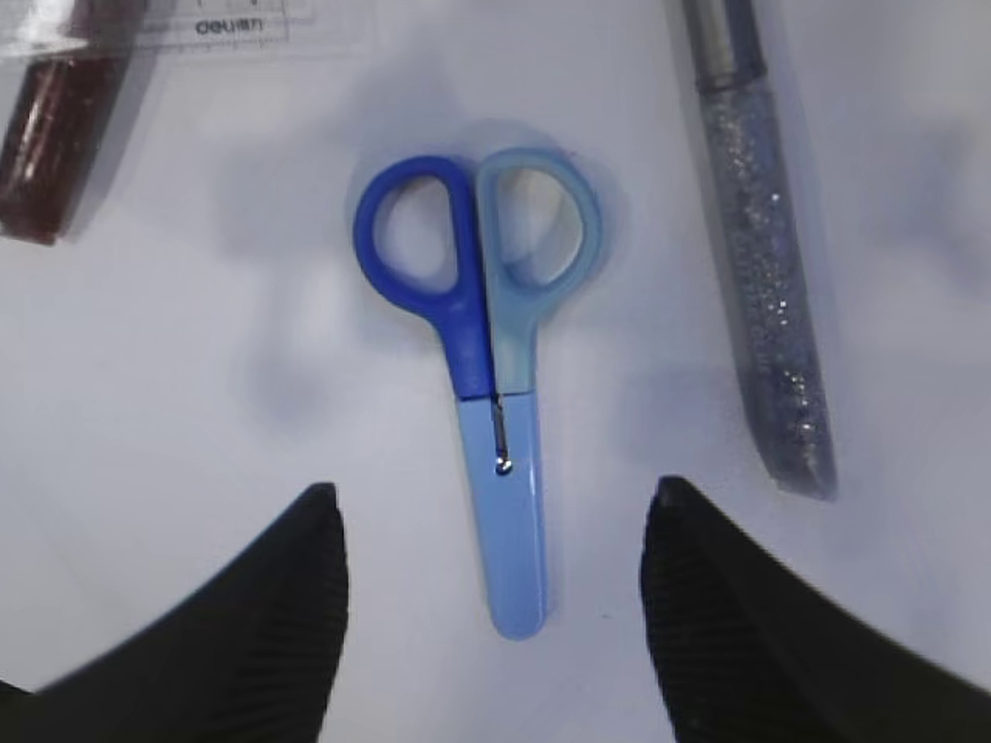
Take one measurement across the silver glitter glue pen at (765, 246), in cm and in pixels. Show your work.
Physical size ~ 1.7 cm
Endpoints: (718, 255), (798, 241)
Apparent size = sqrt((798 - 718)**2 + (255 - 241)**2) = 81 px
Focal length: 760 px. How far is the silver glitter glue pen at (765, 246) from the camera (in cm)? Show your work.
Depth = focal length * physical size / apparent size = 760 * 1.7 / 81 = 16.0 cm
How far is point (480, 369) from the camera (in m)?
0.17
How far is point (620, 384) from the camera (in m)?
0.18
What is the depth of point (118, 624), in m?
0.20
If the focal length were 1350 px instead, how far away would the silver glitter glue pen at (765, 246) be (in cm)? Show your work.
Depth = focal length * physical size / apparent size = 1350 * 1.7 / 81 = 28.3 cm
